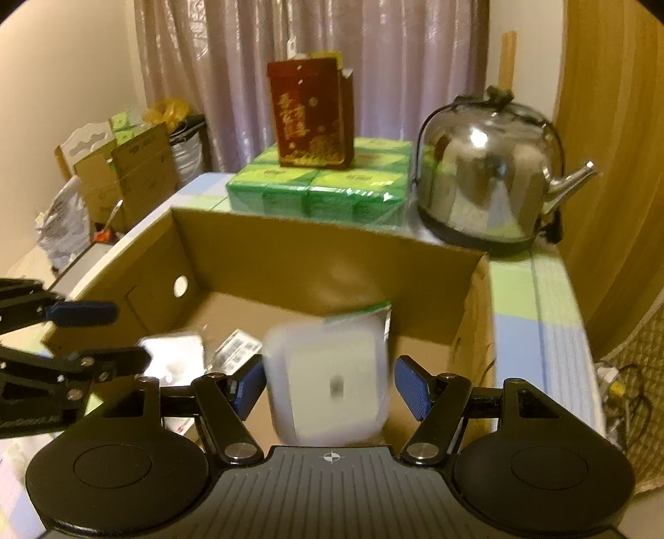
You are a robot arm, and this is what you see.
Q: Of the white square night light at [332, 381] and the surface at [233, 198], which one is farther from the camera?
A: the surface at [233, 198]
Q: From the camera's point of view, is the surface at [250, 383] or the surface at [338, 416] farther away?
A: the surface at [338, 416]
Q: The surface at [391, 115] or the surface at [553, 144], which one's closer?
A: the surface at [553, 144]
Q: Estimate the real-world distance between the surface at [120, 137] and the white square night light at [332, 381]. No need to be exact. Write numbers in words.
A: one thousand five hundred thirty-six millimetres
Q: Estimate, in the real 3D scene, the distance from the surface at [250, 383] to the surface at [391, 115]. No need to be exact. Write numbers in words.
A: one thousand four hundred three millimetres
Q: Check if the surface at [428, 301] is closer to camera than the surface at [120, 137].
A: yes
